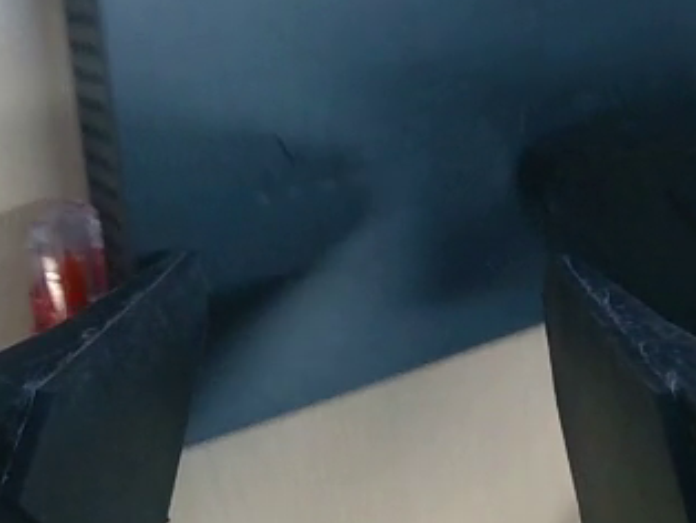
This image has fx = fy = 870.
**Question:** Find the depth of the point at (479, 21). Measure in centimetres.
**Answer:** ~16.6 cm

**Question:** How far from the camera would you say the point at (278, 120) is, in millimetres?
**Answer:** ~152 mm

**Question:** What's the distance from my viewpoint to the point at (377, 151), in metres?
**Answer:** ~0.162 m

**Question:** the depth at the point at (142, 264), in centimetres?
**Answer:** ~14.8 cm

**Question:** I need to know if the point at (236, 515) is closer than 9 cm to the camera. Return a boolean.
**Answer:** false

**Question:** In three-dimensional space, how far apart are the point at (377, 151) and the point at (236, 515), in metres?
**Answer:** ~0.093 m

